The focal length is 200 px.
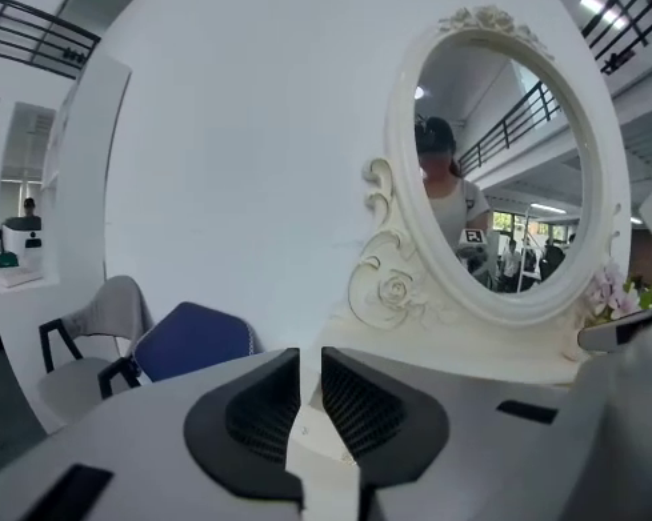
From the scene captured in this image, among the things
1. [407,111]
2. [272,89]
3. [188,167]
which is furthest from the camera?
[188,167]

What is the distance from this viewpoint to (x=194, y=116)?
44.9 cm

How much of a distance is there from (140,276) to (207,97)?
66.9 cm

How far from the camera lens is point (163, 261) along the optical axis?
1.760ft

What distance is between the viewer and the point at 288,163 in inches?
15.93

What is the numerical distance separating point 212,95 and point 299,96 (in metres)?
0.291

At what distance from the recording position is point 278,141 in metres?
0.403

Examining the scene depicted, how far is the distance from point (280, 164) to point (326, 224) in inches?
6.68

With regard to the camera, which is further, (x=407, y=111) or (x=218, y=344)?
(x=218, y=344)

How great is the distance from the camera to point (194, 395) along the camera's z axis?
5.8 cm

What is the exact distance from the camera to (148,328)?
59.4 cm

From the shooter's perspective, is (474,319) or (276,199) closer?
(474,319)

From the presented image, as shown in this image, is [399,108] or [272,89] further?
[272,89]

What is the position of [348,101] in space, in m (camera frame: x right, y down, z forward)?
(0.053, -0.329, 0.352)

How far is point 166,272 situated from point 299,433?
60.5 centimetres

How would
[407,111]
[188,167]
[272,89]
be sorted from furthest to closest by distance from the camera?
[188,167]
[272,89]
[407,111]

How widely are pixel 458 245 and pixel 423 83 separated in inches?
12.94

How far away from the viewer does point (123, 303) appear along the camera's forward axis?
0.555 m

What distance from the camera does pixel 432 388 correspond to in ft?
0.221

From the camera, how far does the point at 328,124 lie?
37.2 centimetres

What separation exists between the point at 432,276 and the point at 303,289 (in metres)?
0.255

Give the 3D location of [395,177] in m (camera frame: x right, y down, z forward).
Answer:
(0.118, -0.138, 0.318)

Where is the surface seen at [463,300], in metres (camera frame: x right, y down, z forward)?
(0.237, 0.070, 0.314)
